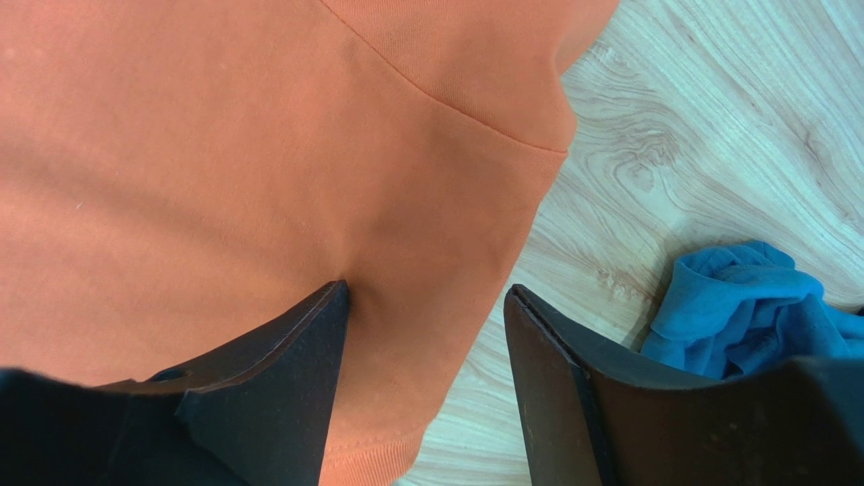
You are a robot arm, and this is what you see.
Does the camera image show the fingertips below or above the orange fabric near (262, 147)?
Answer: below
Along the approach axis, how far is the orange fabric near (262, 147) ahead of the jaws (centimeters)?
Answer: 2.7 cm
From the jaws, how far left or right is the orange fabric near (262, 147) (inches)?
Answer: 2.0 in left
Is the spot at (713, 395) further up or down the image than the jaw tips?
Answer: down
